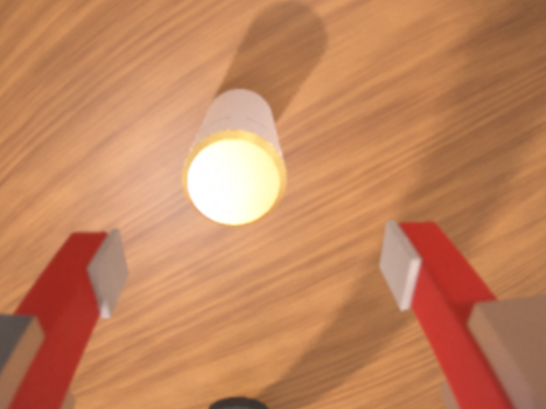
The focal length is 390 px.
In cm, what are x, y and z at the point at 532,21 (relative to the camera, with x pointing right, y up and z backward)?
(24.3, 17.2, -27.7)

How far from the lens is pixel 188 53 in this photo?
28.4cm

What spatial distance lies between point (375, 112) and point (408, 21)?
0.083 m

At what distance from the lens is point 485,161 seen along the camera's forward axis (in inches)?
13.29

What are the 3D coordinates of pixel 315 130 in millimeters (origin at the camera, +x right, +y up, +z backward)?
(36, 62, -318)

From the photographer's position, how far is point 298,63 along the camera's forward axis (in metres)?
0.293

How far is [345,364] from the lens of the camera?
0.450m

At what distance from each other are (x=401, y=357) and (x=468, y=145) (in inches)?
10.96

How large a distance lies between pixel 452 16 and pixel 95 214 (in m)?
0.367

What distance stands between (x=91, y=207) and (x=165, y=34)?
173mm

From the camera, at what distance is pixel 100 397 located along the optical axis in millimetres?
467

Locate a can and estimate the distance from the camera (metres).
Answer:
[235,161], 0.186 metres

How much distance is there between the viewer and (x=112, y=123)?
0.304 meters

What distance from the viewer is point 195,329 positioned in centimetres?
41.0

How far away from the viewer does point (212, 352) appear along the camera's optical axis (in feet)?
1.402
